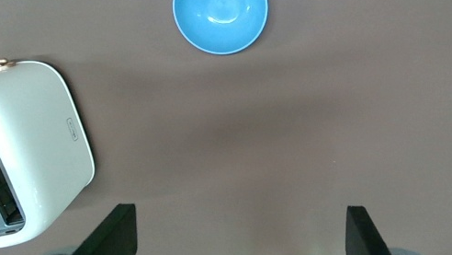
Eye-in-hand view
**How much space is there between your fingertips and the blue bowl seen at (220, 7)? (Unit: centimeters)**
42.6 centimeters.

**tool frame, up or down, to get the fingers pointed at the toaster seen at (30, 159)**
Down.

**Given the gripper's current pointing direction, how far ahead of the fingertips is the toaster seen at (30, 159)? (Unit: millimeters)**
293 millimeters.

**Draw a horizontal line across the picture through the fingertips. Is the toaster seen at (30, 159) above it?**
Yes.

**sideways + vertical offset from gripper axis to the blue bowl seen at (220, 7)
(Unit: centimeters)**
Left by 5.9 centimeters / up by 13.7 centimeters.

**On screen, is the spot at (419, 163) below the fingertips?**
No.

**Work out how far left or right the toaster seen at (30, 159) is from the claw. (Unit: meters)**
Left by 0.298 meters.

